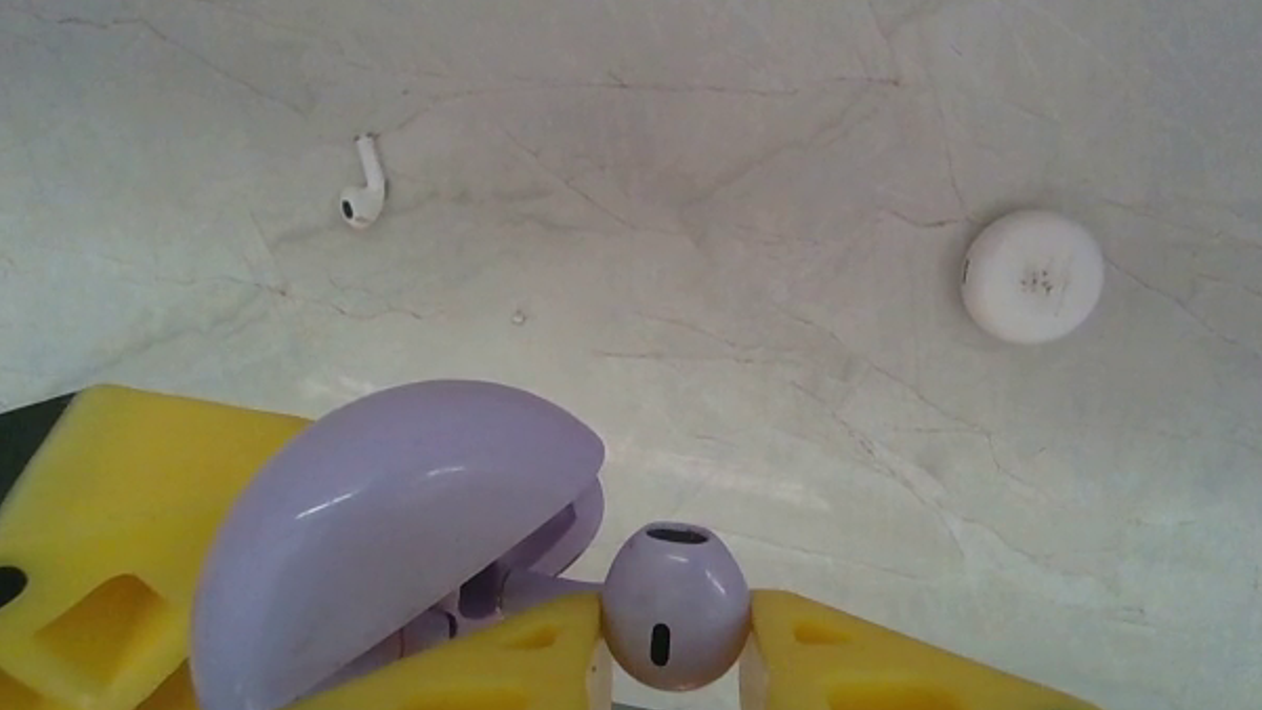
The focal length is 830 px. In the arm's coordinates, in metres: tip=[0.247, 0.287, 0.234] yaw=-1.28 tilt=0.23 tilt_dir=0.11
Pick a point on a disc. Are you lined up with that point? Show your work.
Disc: pixel (1032, 272)
Spot straight below the gripper: (673, 635)
Offset right in the image ≈ 0.136 m
Offset up in the image ≈ 0.005 m
Image right, in the arm's axes = (cos(yaw), sin(yaw)) = (cos(-1.28), sin(-1.28)) = (0.287, -0.958)
Image up, in the arm's axes = (-sin(yaw), cos(yaw)) = (0.958, 0.287)
Move = offset right * image right + offset up * image up = 0.136 * (0.287, -0.958) + 0.005 * (0.958, 0.287) = (0.044, -0.129) m
Goal = tip + move = (0.247, 0.287) + (0.044, -0.129) = (0.291, 0.158) m
Distance to move = sqrt(0.044^2 + (-0.129)^2) = 0.136 m
Lined up (within 0.02 m)? 0.136 >= 0.02, so no
